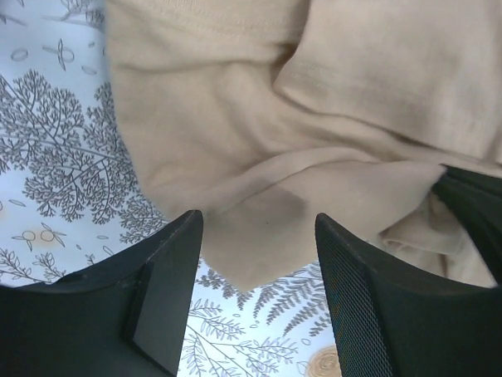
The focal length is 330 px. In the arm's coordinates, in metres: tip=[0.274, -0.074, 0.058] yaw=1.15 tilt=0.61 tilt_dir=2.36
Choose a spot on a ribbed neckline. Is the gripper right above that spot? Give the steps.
Ribbed neckline: at (271, 9)
Going straight down, the gripper lands at: (251, 211)
Gap right in the image ≈ 0.016 m
Gap up in the image ≈ 0.092 m
Image right, in the arm's axes = (cos(yaw), sin(yaw)) = (cos(1.15), sin(1.15)) = (0.408, 0.913)
Image up, in the arm's axes = (-sin(yaw), cos(yaw)) = (-0.913, 0.408)
Move = gap right * image right + gap up * image up = 0.016 * (0.408, 0.913) + 0.092 * (-0.913, 0.408) = (-0.077, 0.052) m
Target = tip + move = (0.274, -0.074) + (-0.077, 0.052) = (0.197, -0.022) m
Length of the move = sqrt((-0.077)^2 + 0.052^2) = 0.093 m
Lined up (within 0.02 m)? 0.093 >= 0.02, so no
